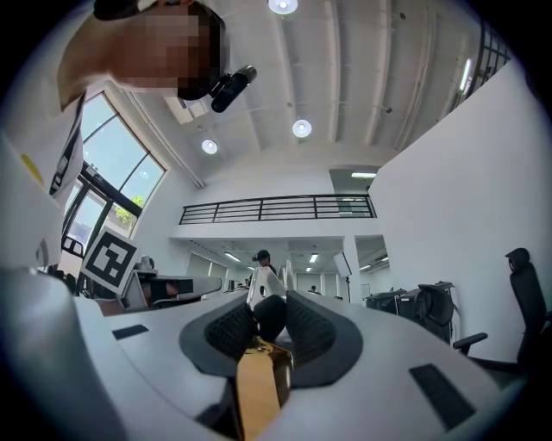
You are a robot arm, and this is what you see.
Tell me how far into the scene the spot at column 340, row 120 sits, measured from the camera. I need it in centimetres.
about 383.3 centimetres
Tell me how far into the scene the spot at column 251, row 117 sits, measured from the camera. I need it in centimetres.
about 364.1 centimetres
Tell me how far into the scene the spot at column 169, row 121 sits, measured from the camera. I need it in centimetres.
about 310.6 centimetres
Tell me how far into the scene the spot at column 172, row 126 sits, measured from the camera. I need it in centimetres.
about 326.1 centimetres
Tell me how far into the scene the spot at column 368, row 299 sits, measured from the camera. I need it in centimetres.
about 167.2 centimetres
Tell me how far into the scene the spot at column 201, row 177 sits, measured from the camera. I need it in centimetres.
about 487.2 centimetres
